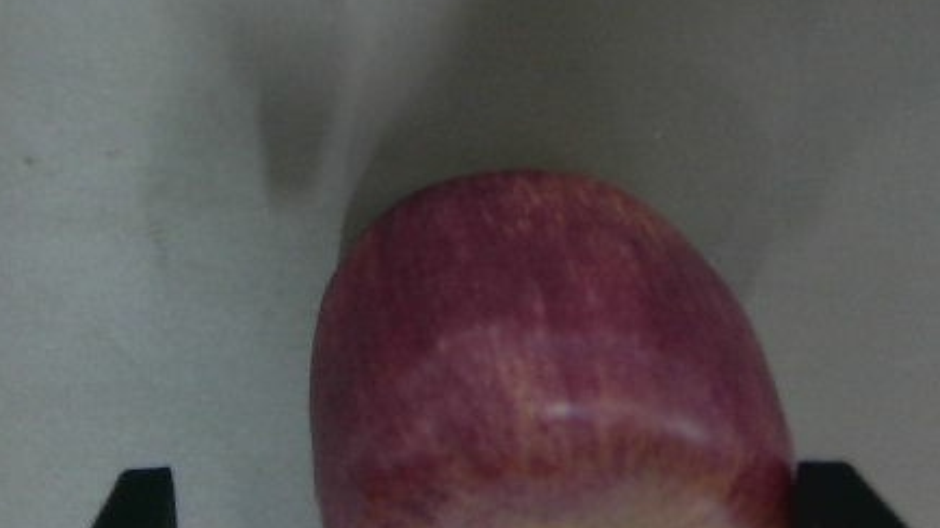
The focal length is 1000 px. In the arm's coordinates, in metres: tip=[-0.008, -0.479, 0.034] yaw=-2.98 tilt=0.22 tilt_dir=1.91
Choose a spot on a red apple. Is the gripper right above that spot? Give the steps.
Red apple: at (553, 444)
Where the gripper would land: (475, 485)
Gap right in the image ≈ 0.007 m
Gap up in the image ≈ 0.025 m
Image right, in the arm's axes = (cos(yaw), sin(yaw)) = (cos(-2.98), sin(-2.98)) = (-0.987, -0.161)
Image up, in the arm's axes = (-sin(yaw), cos(yaw)) = (0.161, -0.987)
Move = gap right × image right + gap up × image up = 0.007 × (-0.987, -0.161) + 0.025 × (0.161, -0.987) = (-0.003, -0.026) m
New position = tip + move = (-0.008, -0.479) + (-0.003, -0.026) = (-0.011, -0.505) m
Distance to move = √((-0.003)² + (-0.026)²) = 0.026 m
Lined up (within 0.02 m)? 0.026 ≥ 0.02, so no
